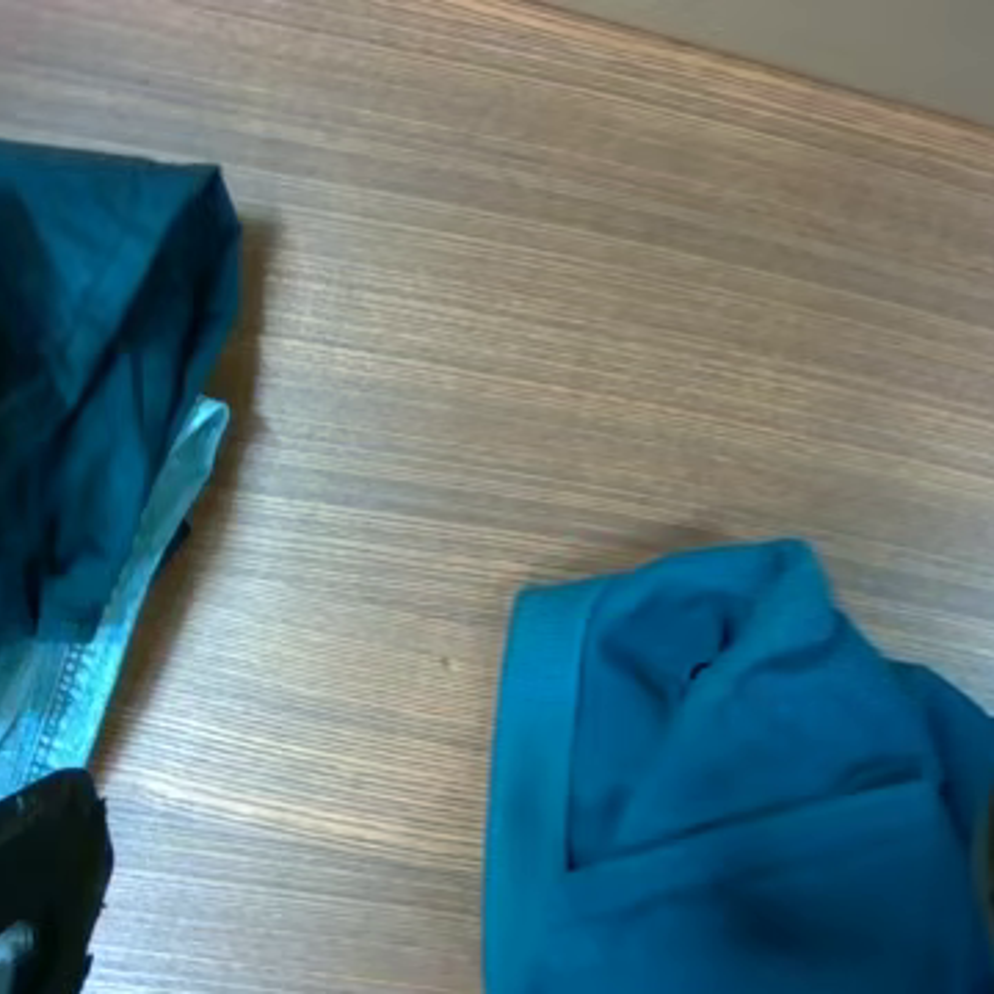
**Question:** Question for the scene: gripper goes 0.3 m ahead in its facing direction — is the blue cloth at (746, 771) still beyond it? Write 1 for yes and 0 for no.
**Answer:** 0

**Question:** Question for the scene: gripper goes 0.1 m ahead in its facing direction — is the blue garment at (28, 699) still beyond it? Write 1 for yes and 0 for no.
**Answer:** 1

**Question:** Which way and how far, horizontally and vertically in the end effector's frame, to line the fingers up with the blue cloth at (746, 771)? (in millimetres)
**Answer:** 81 mm to the right, then 185 mm down

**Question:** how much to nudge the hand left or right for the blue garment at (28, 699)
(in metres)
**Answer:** 0.196 m to the left

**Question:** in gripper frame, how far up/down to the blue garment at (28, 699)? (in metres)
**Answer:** 0.145 m down

